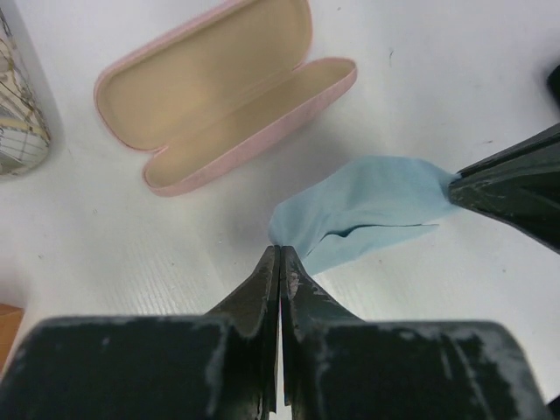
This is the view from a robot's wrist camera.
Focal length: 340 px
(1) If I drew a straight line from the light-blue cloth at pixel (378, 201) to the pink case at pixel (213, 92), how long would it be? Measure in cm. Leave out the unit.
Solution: 14.5
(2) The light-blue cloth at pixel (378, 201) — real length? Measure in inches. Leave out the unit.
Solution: 3.6
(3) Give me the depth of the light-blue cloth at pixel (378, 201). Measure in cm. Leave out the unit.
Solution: 17.7
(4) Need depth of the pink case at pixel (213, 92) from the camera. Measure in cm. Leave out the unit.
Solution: 24.4
